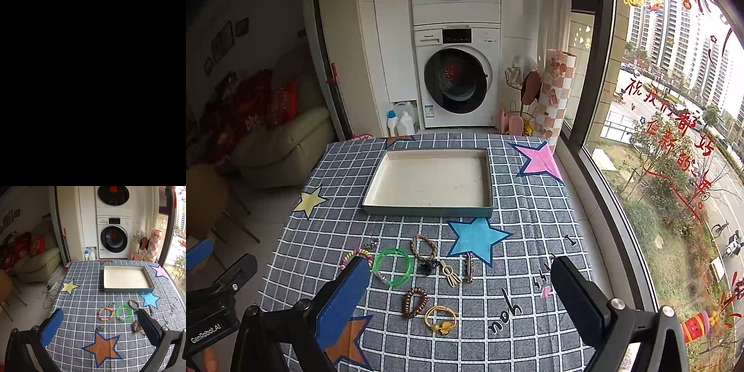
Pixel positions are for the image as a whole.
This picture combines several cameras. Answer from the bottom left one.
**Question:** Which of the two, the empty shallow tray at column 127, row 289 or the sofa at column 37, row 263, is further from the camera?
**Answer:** The sofa.

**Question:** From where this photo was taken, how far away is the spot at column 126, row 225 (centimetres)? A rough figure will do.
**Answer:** 123 centimetres.

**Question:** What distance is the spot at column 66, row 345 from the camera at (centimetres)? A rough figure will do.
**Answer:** 27 centimetres.

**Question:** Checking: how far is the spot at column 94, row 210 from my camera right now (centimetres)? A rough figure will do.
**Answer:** 114 centimetres.

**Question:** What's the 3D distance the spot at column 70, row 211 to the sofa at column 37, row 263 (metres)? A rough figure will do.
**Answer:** 0.85 metres.

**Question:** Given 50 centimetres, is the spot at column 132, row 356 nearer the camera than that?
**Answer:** Yes.

